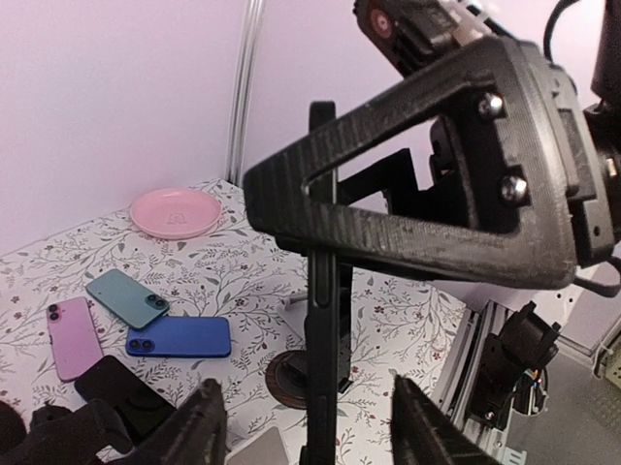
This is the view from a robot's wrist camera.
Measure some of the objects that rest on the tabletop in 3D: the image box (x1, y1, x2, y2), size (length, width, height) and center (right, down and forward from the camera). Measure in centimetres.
1. teal smartphone: [86, 269, 170, 329], [14.3, 6.2, 1.7], [-28.2, 10.1, 44.5] cm

